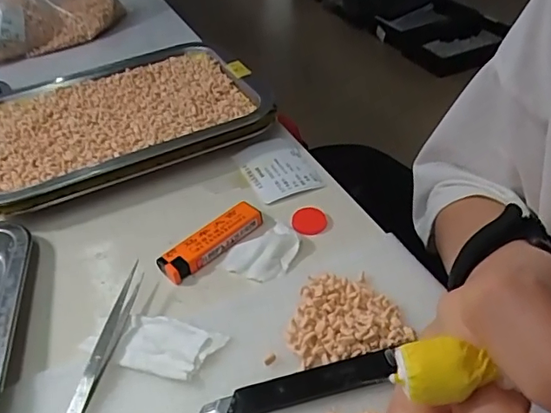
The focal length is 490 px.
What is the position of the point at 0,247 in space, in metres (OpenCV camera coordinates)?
(-0.202, 0.030, 0.352)

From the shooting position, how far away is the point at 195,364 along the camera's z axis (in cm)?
27.2

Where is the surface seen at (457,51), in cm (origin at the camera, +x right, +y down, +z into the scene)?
(74.3, -63.4, 205.6)

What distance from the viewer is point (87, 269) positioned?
0.341m

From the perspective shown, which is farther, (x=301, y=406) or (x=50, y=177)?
(x=50, y=177)

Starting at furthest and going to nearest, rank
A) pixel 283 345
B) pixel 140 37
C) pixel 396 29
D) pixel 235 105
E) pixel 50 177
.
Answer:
pixel 396 29, pixel 140 37, pixel 235 105, pixel 50 177, pixel 283 345

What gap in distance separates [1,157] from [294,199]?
0.249 meters

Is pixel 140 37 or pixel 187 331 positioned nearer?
pixel 187 331

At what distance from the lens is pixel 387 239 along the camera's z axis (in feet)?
1.116

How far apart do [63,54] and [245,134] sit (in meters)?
0.346

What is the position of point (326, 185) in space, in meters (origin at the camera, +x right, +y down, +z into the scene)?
(0.040, -0.017, 0.395)

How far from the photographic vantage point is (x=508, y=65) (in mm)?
291

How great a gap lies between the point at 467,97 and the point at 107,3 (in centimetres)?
51.2

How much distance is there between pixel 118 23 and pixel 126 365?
0.547 metres

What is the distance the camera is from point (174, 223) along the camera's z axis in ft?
1.232

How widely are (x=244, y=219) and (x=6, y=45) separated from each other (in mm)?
438

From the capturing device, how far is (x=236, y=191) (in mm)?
398

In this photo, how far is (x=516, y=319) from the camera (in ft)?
0.374

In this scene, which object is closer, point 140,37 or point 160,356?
point 160,356

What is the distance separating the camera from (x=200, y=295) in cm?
32.0

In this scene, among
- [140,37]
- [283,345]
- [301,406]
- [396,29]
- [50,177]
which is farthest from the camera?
[396,29]

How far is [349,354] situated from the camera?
271 mm

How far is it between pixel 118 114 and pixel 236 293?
8.75 inches
